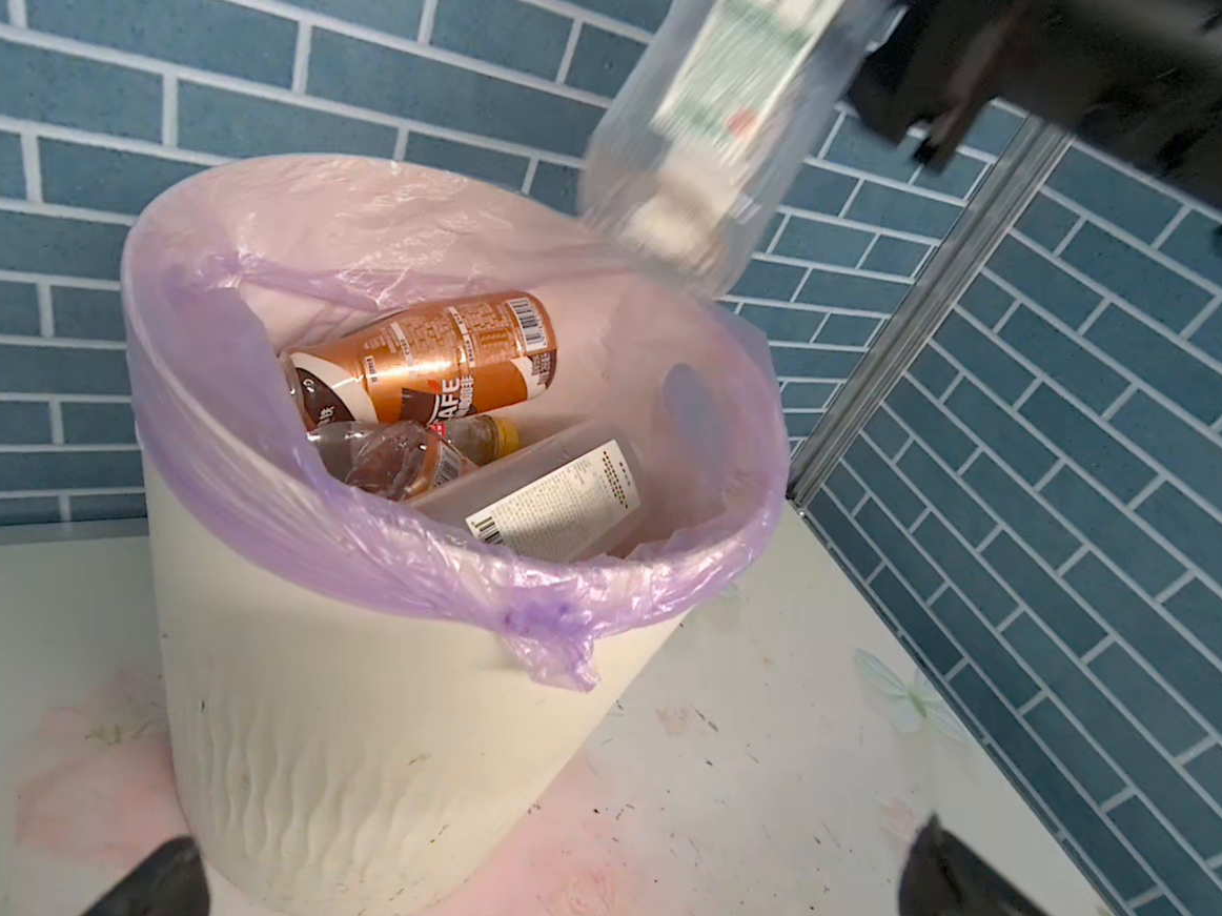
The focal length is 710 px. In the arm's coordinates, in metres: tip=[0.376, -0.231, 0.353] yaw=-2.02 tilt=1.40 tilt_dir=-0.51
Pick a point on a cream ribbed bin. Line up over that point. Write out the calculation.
Cream ribbed bin: at (333, 749)
Going straight down, the gripper lands: below the picture
Gap right in the picture: about -0.024 m
Gap up in the picture: about 0.094 m
Picture right, in the arm's axes = (cos(yaw), sin(yaw)) = (cos(-2.02), sin(-2.02)) = (-0.434, -0.901)
Picture up, in the arm's axes = (-sin(yaw), cos(yaw)) = (0.901, -0.434)
Move = gap right * picture right + gap up * picture up = -0.024 * (-0.434, -0.901) + 0.094 * (0.901, -0.434) = (0.095, -0.019) m
Target = tip + move = (0.376, -0.231) + (0.095, -0.019) = (0.471, -0.250) m
Distance to move = sqrt(0.095^2 + (-0.019)^2) = 0.097 m
Lined up to begin with (within 0.02 m)? 0.097 >= 0.02, so no
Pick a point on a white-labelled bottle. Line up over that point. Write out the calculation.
White-labelled bottle: at (551, 501)
Going straight down, the gripper lands: below the picture
Gap right in the picture: about 0.036 m
Gap up in the picture: about 0.178 m
Picture right, in the arm's axes = (cos(yaw), sin(yaw)) = (cos(-2.02), sin(-2.02)) = (-0.434, -0.901)
Picture up, in the arm's axes = (-sin(yaw), cos(yaw)) = (0.901, -0.434)
Move = gap right * picture right + gap up * picture up = 0.036 * (-0.434, -0.901) + 0.178 * (0.901, -0.434) = (0.145, -0.110) m
Target = tip + move = (0.376, -0.231) + (0.145, -0.110) = (0.521, -0.341) m
Distance to move = sqrt(0.145^2 + (-0.110)^2) = 0.182 m
Lined up to begin with (within 0.02 m)? 0.182 >= 0.02, so no
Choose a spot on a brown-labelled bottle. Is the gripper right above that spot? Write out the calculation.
Brown-labelled bottle: at (432, 361)
Going straight down, the gripper lands: below the picture
Gap right in the picture: about -0.023 m
Gap up in the picture: about 0.264 m
Picture right, in the arm's axes = (cos(yaw), sin(yaw)) = (cos(-2.02), sin(-2.02)) = (-0.434, -0.901)
Picture up, in the arm's axes = (-sin(yaw), cos(yaw)) = (0.901, -0.434)
Move = gap right * picture right + gap up * picture up = -0.023 * (-0.434, -0.901) + 0.264 * (0.901, -0.434) = (0.248, -0.094) m
Target = tip + move = (0.376, -0.231) + (0.248, -0.094) = (0.624, -0.325) m
Distance to move = sqrt(0.248^2 + (-0.094)^2) = 0.265 m
Lined up (within 0.02 m)? 0.265 >= 0.02, so no
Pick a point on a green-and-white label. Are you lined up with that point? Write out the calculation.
Green-and-white label: at (738, 58)
Going straight down, the gripper lands: below the picture
Gap right in the picture: about 0.039 m
Gap up in the picture: about 0.203 m
Picture right, in the arm's axes = (cos(yaw), sin(yaw)) = (cos(-2.02), sin(-2.02)) = (-0.434, -0.901)
Picture up, in the arm's axes = (-sin(yaw), cos(yaw)) = (0.901, -0.434)
Move = gap right * picture right + gap up * picture up = 0.039 * (-0.434, -0.901) + 0.203 * (0.901, -0.434) = (0.166, -0.123) m
Target = tip + move = (0.376, -0.231) + (0.166, -0.123) = (0.542, -0.354) m
Distance to move = sqrt(0.166^2 + (-0.123)^2) = 0.207 m
Lined up (within 0.02 m)? 0.207 >= 0.02, so no
